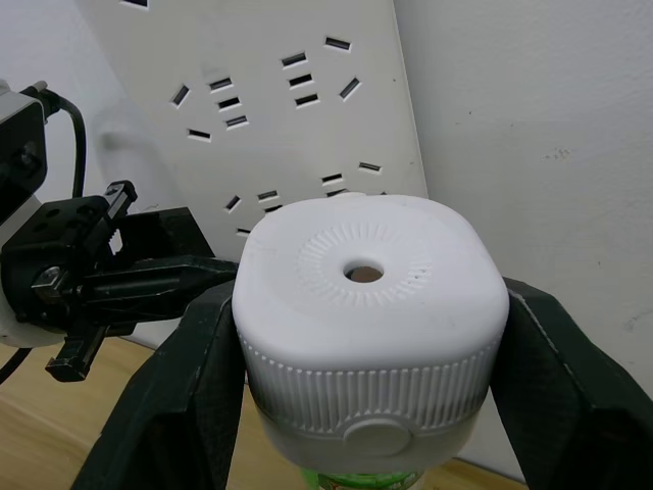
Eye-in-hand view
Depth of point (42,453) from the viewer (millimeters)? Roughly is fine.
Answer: 348 millimeters.
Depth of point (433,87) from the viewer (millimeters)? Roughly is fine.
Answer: 145 millimeters.
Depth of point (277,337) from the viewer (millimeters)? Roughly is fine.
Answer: 69 millimeters.
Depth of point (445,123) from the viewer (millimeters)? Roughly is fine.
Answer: 153 millimeters.
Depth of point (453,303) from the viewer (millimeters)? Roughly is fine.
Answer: 73 millimeters.
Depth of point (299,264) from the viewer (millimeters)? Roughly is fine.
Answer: 85 millimeters.
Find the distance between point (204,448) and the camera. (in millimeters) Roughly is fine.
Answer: 62 millimeters.
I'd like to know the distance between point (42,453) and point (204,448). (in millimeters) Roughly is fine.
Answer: 397 millimeters.
